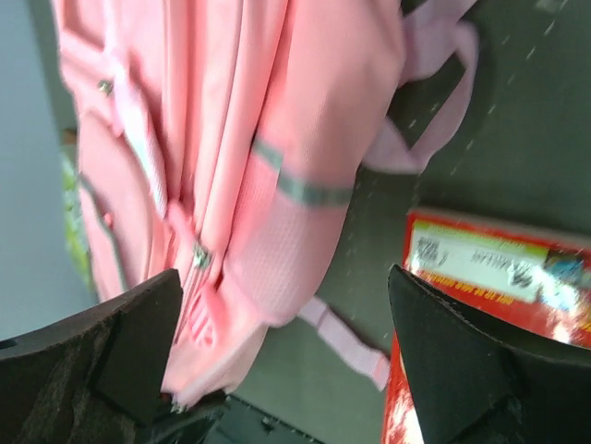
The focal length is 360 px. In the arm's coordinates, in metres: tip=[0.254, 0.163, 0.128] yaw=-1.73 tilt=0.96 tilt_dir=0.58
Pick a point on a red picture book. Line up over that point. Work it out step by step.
Red picture book: at (526, 275)
Where the gripper would land: (404, 231)
Offset right in the picture ≈ 0.068 m
Offset up in the picture ≈ -0.010 m
Picture right, in the arm's axes = (cos(yaw), sin(yaw)) = (cos(-1.73), sin(-1.73)) = (-0.159, -0.987)
Picture up, in the arm's axes = (-sin(yaw), cos(yaw)) = (0.987, -0.159)
Move = offset right × picture right + offset up × picture up = 0.068 × (-0.159, -0.987) + (-0.010) × (0.987, -0.159) = (-0.021, -0.066) m
Goal = tip + move = (0.254, 0.163) + (-0.021, -0.066) = (0.233, 0.097) m
Length of the move = √((-0.021)² + (-0.066)²) = 0.069 m
Lined up already (within 0.02 m)? 0.069 ≥ 0.02, so no
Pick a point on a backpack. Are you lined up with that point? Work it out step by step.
Backpack: at (231, 115)
Where the gripper would land: (404, 231)
Offset right in the picture ≈ -0.051 m
Offset up in the picture ≈ 0.065 m
Picture right, in the arm's axes = (cos(yaw), sin(yaw)) = (cos(-1.73), sin(-1.73)) = (-0.159, -0.987)
Picture up, in the arm's axes = (-sin(yaw), cos(yaw)) = (0.987, -0.159)
Move = offset right × picture right + offset up × picture up = -0.051 × (-0.159, -0.987) + 0.065 × (0.987, -0.159) = (0.072, 0.040) m
Goal = tip + move = (0.254, 0.163) + (0.072, 0.040) = (0.326, 0.203) m
Length of the move = √(0.072² + 0.040²) = 0.082 m
Lined up (within 0.02 m)? 0.082 ≥ 0.02, so no
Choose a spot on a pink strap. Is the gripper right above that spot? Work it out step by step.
Pink strap: at (367, 361)
Where the gripper would land: (404, 231)
Offset right in the picture ≈ -0.031 m
Offset up in the picture ≈ -0.112 m
Picture right, in the arm's axes = (cos(yaw), sin(yaw)) = (cos(-1.73), sin(-1.73)) = (-0.159, -0.987)
Picture up, in the arm's axes = (-sin(yaw), cos(yaw)) = (0.987, -0.159)
Move = offset right × picture right + offset up × picture up = -0.031 × (-0.159, -0.987) + (-0.112) × (0.987, -0.159) = (-0.106, 0.048) m
Goal = tip + move = (0.254, 0.163) + (-0.106, 0.048) = (0.148, 0.211) m
Length of the move = √((-0.106)² + 0.048²) = 0.116 m
Lined up (within 0.02 m)? 0.116 ≥ 0.02, so no
